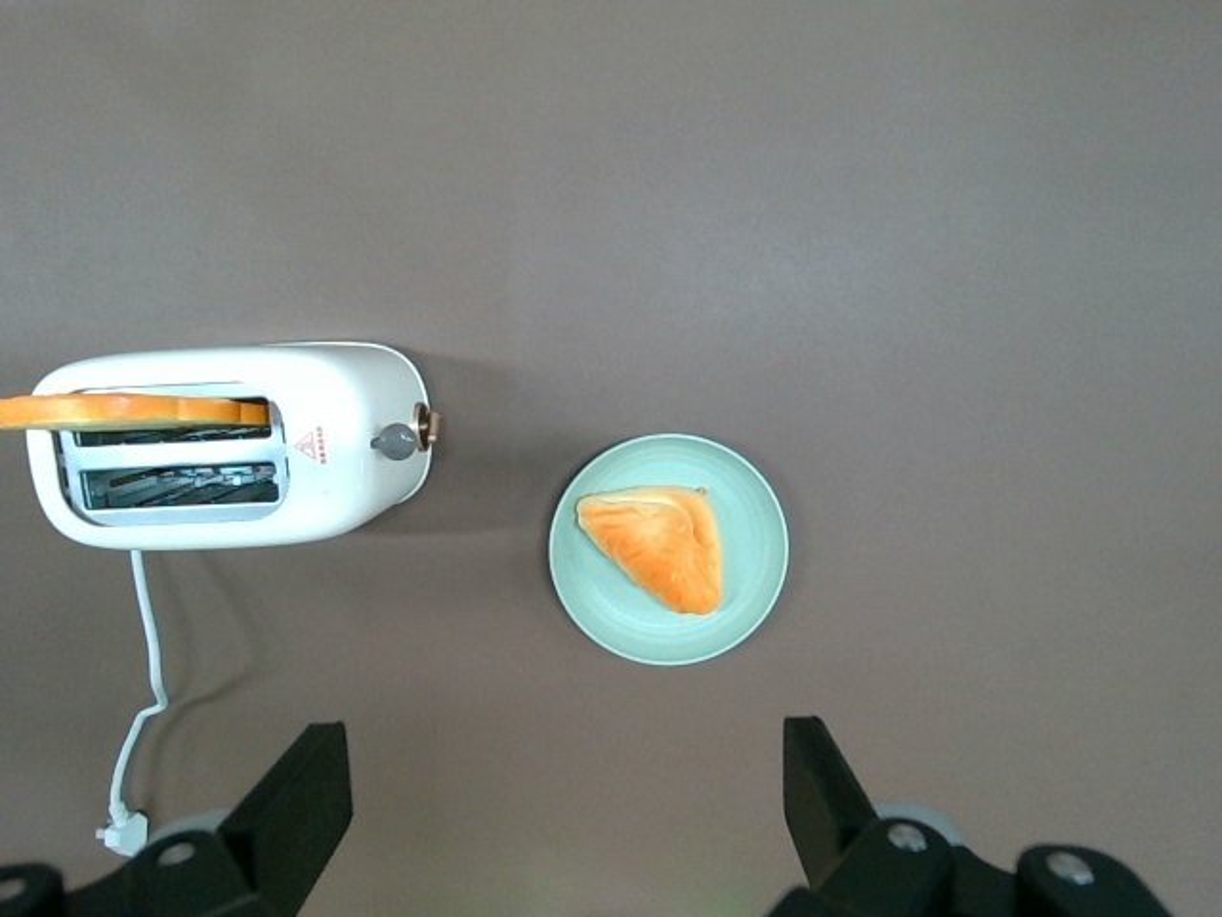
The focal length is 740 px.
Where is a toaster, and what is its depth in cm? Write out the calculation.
Pixel: (340, 453)
Edge pixels: (227, 349), (240, 547)
Size in the image = sqrt((240 - 227)^2 + (547 - 349)^2) = 198 px
True size ≈ 12.8 cm
Distance from the camera = focal length * true size / size in the image = 740 * 12.8 / 198 = 47.8 cm
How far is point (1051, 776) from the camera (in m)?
0.667
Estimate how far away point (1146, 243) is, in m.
0.599
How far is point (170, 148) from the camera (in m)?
0.595
